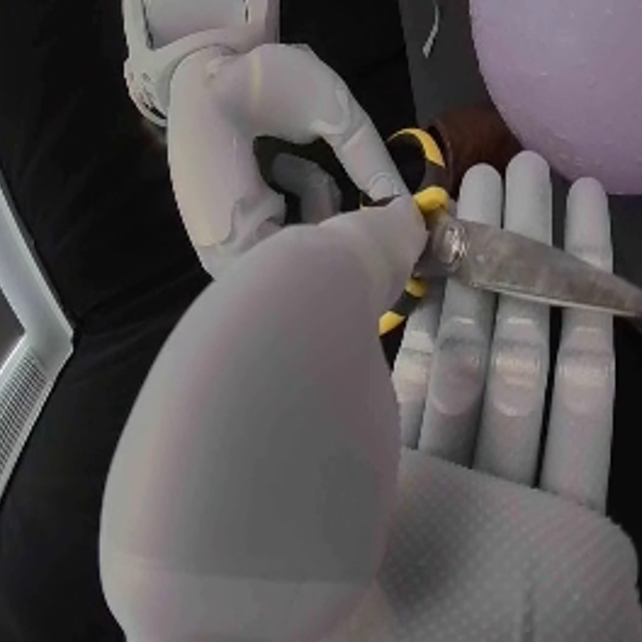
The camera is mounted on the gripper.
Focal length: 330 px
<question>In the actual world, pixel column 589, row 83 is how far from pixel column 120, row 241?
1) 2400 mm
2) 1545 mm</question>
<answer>2</answer>
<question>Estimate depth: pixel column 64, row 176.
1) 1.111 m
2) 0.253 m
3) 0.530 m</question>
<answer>1</answer>
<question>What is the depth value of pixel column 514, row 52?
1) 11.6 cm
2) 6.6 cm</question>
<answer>1</answer>
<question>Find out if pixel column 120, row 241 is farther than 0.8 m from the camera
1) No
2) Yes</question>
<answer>2</answer>
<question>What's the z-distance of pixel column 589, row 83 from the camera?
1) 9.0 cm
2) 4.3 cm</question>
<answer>1</answer>
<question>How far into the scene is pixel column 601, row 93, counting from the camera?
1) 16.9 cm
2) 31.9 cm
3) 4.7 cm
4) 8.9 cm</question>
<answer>4</answer>
